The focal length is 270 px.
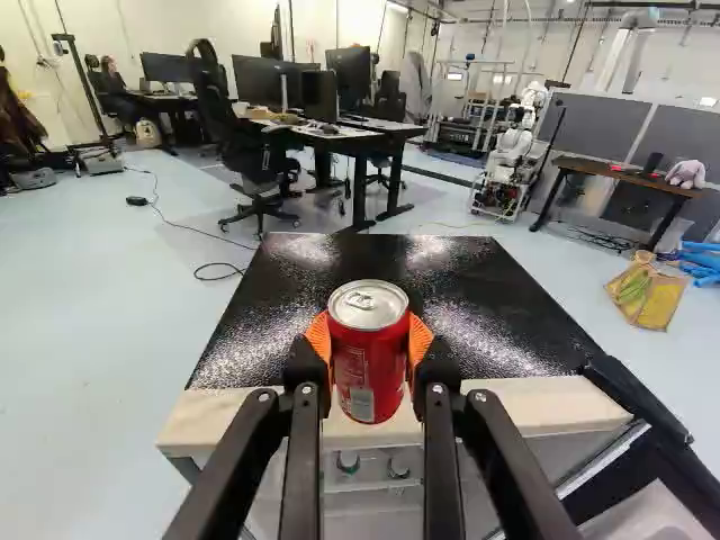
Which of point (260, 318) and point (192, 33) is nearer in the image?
point (260, 318)

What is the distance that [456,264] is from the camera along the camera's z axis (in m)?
0.48

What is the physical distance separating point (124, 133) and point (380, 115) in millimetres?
4811

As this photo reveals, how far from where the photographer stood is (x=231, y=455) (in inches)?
3.87

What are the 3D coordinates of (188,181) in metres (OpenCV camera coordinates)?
(-2.107, -1.177, 3.075)

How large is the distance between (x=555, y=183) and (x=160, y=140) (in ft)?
18.71

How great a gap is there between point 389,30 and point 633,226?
653.6cm

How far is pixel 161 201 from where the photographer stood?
8.437 feet

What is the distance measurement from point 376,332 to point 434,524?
9.6 centimetres

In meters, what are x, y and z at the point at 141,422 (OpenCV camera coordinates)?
(-0.825, 0.499, 0.947)

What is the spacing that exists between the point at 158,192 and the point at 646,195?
4707 millimetres

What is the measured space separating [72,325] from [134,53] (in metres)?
5.07

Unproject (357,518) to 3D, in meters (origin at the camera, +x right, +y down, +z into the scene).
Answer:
(-0.032, 0.551, 0.625)

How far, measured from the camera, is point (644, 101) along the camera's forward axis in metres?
2.20

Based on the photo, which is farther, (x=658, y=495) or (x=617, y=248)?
(x=617, y=248)

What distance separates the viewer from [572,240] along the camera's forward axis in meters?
2.60

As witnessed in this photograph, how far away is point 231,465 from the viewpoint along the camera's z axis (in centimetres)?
9.5

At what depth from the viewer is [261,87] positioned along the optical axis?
229.9cm

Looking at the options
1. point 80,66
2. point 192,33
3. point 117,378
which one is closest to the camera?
point 117,378

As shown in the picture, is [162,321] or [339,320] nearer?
[339,320]

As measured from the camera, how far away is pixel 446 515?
0.08 metres

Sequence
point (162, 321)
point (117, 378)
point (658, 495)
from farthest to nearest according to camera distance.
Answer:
1. point (162, 321)
2. point (117, 378)
3. point (658, 495)

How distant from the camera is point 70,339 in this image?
120.5 cm
